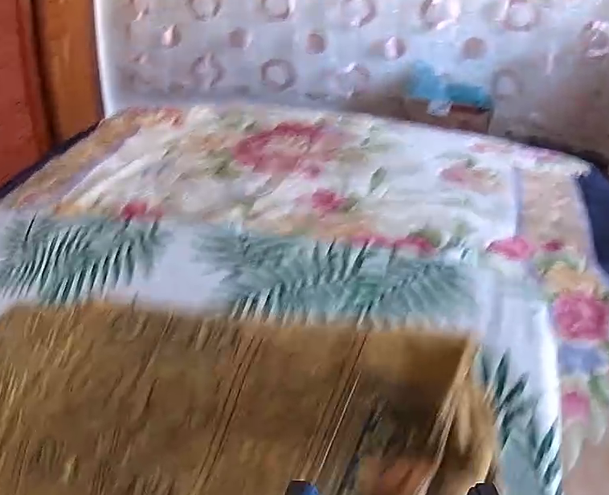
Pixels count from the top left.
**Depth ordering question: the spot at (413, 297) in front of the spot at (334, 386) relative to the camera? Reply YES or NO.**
NO

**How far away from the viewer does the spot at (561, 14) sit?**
1.570 m

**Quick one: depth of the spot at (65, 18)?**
1.825 m

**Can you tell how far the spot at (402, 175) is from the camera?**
1.081 m

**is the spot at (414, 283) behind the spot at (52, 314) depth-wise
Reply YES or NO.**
YES

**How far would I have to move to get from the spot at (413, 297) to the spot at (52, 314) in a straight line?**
0.203 m

